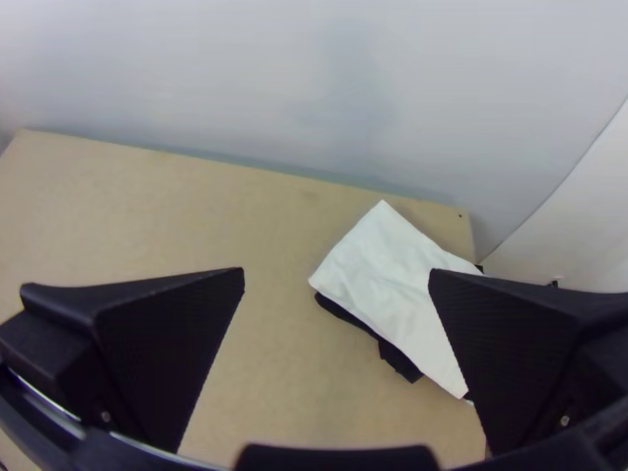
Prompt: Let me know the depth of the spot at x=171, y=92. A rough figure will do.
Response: around 47cm

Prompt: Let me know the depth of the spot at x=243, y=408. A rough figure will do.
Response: around 34cm

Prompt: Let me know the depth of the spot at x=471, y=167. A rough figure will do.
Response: around 56cm

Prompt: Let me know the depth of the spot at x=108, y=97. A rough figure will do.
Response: around 47cm

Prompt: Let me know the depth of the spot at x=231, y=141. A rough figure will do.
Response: around 57cm

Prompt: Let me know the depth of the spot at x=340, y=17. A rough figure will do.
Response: around 34cm

